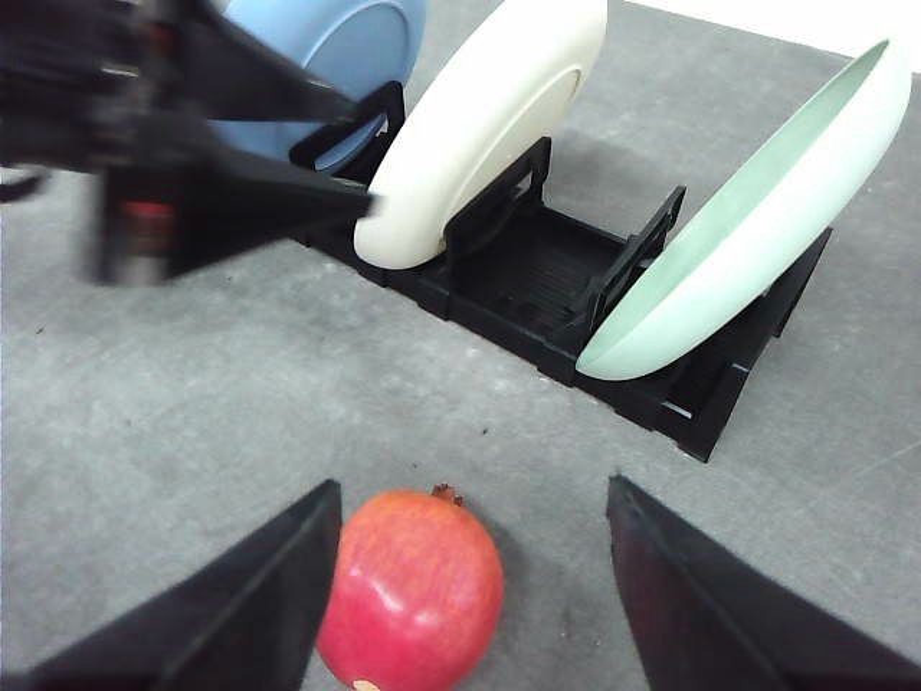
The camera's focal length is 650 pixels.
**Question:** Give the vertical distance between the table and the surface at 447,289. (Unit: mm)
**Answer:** 25

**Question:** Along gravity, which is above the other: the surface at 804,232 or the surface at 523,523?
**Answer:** surface at 804,232

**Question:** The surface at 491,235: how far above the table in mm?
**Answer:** 28

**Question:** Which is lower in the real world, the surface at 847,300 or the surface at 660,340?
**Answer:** surface at 847,300

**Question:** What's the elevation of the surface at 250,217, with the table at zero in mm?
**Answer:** 162

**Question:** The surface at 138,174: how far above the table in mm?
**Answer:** 191

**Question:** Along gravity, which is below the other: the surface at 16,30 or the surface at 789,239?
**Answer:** surface at 789,239

